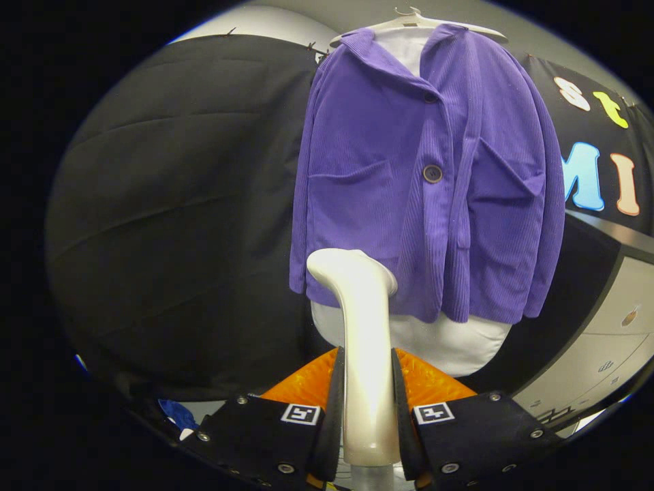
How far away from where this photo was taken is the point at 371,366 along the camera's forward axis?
10.8 cm

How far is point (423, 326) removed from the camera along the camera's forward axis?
251 mm

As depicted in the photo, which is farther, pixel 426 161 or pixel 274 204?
pixel 274 204

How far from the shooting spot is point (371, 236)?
11.19 inches

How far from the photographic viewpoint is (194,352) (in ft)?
2.516

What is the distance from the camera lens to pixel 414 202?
0.762 ft

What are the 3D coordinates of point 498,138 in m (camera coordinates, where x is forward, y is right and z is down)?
(0.164, 0.180, -0.143)

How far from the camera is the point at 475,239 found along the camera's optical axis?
207 millimetres

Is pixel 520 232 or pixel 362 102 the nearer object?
pixel 520 232

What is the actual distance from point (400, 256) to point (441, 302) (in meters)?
0.083

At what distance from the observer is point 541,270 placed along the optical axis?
0.177 meters

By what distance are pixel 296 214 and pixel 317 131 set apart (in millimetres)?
165

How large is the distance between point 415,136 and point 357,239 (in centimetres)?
17.1

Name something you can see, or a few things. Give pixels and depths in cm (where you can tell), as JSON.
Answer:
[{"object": "white hanger", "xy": [414, 19]}, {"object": "purple jacket", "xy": [428, 176], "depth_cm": 21.2}, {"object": "grey cabinet", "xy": [631, 326]}]

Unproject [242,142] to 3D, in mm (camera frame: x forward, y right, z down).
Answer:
(718, -337, -441)

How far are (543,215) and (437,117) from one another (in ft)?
0.610

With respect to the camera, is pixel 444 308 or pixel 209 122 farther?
pixel 209 122

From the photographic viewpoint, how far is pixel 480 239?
0.204m
